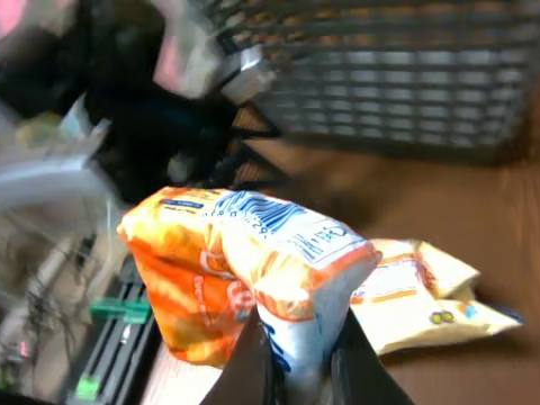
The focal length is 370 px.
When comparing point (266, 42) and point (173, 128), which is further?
point (266, 42)

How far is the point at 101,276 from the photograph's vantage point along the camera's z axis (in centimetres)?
166.2

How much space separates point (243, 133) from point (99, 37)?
0.592 ft

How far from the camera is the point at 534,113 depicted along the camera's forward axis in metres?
0.470

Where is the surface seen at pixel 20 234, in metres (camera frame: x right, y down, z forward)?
(-1.126, 0.145, 1.712)

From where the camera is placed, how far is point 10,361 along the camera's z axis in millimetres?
1499

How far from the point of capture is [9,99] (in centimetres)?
32.9

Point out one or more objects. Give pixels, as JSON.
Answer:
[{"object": "snack packet", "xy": [244, 276]}]

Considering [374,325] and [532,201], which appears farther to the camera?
[532,201]

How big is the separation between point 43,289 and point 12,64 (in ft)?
5.527

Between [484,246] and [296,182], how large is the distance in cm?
24.4

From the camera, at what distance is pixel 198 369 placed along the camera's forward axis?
0.380m

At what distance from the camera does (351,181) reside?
48.0 centimetres

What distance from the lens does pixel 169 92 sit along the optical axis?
347 mm

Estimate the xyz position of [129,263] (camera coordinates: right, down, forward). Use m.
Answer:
(-0.173, 0.076, 0.465)

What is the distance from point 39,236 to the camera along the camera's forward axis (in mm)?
1793

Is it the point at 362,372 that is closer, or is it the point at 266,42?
the point at 362,372

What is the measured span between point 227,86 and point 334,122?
0.177m
